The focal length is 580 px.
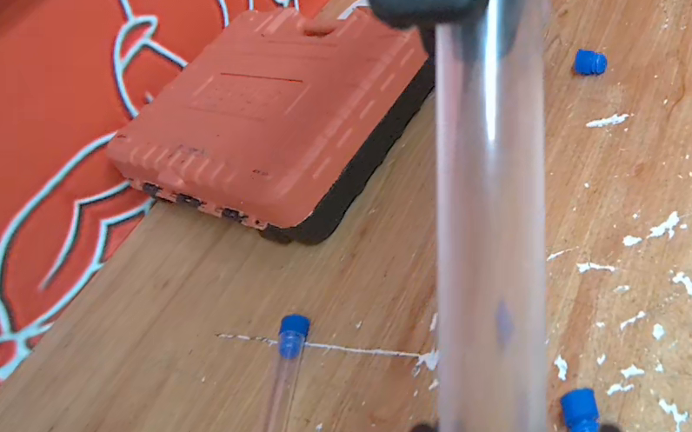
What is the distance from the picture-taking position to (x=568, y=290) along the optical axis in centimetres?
29.9

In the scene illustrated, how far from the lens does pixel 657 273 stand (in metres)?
0.272

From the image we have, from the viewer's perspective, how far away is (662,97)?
33.0 cm

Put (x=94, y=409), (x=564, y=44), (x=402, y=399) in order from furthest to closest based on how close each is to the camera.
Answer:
1. (x=94, y=409)
2. (x=564, y=44)
3. (x=402, y=399)

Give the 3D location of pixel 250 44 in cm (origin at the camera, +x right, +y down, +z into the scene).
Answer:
(-8.2, -15.2, 58.2)

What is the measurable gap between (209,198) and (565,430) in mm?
309

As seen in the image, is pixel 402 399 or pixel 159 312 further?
pixel 159 312

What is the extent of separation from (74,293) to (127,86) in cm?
17.7

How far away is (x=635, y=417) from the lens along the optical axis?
0.800 ft

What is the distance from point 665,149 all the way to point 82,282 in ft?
1.701

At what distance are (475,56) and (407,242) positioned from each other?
0.317 metres

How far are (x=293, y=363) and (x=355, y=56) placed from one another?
21.2cm

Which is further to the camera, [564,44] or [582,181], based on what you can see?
[564,44]

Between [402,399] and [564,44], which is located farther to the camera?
[564,44]

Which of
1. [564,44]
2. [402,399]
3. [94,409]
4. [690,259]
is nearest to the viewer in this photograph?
[690,259]

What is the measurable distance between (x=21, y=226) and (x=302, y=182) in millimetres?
286

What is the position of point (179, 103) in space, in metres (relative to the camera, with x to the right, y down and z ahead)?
(-0.137, -0.098, 0.578)

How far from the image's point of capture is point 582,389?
0.254 metres

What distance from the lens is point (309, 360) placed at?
385 mm

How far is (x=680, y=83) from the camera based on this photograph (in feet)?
1.074

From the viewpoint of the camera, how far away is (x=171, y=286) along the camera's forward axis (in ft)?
1.700

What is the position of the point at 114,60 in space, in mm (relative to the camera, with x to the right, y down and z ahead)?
(-200, -139, 614)

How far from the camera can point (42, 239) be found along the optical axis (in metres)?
0.601
